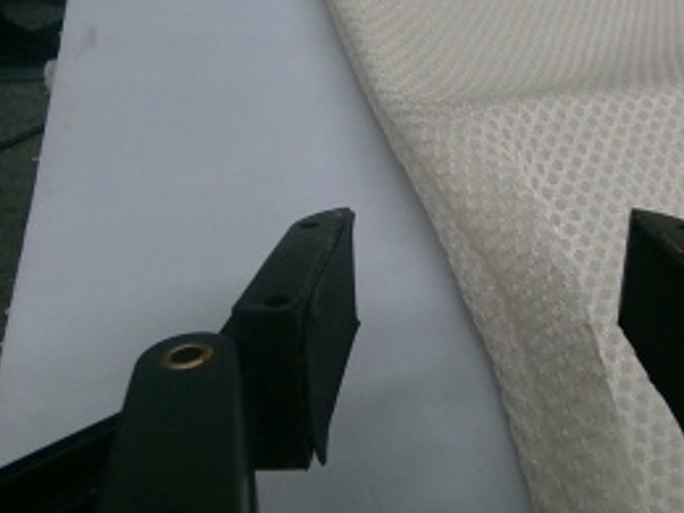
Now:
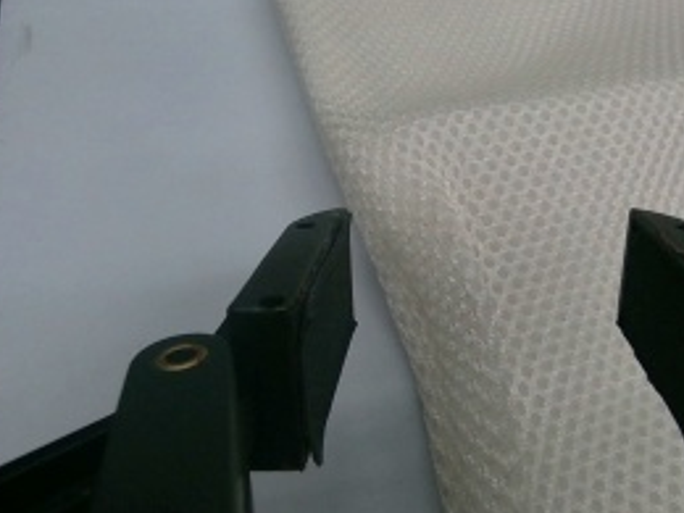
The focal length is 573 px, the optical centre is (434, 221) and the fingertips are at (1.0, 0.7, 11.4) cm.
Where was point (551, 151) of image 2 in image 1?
[619, 141]
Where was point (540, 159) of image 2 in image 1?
[610, 148]
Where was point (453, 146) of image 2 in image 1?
[526, 132]
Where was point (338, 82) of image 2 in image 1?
[401, 78]
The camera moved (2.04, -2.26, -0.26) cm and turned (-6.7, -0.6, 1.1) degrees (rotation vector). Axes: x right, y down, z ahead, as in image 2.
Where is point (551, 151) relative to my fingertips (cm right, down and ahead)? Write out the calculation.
Same point in image 1: (619, 141)
Lens distortion: small
With the camera's turn undone = (619, 141) rotated by (6.7, 0.6, -1.1) degrees = (628, 67)
Shift in y = 67 - 151 = -84 px
Pixels from centre = 67 - 221 = -154 px
Depth = (focal length · move down - pixels from centre · move ahead) / shift = (573 · (-2.26) - (-154) · (-0.26)) / (-84) = (-1294.98 - 40.04) / (-84) = -1335.02 / (-84) = 15.9 cm
Right of the camera = (x - centre x) · depth / focal length = (551 - 434) · 15.9 / 573 = 3.2 cm
Down from the camera = (y - centre y) · depth / focal length = (151 - 221) · 15.9 / 573 = -1.9 cm
From the fingertips = (right, down, depth) - fingertips = (3.2, -1.9, 15.9) - (1.0, 0.7, 11.4) = (2.2, -2.6, 4.5) cm
Between the fingers? no
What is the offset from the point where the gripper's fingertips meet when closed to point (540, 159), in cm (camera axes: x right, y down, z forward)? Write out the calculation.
Same point in image 1: (610, 148)
Lens distortion: small
With the camera's turn undone = (610, 148) rotated by (6.7, 0.6, -1.1) degrees = (619, 75)
Shift in y = 75 - 159 = -84 px
Pixels from centre = 75 - 221 = -146 px
Depth = (focal length · move down - pixels from centre · move ahead) / shift = (573 · (-2.26) - (-146) · (-0.26)) / (-84) = (-1294.98 - 37.96) / (-84) = -1332.94 / (-84) = 15.9 cm
Right of the camera = (x - centre x) · depth / focal length = (540 - 434) · 15.9 / 573 = 2.9 cm
Down from the camera = (y - centre y) · depth / focal length = (159 - 221) · 15.9 / 573 = -1.7 cm
From the fingertips = (right, down, depth) - fingertips = (2.9, -1.7, 15.9) - (1.0, 0.7, 11.4) = (1.9, -2.4, 4.5) cm
Between the fingers? no
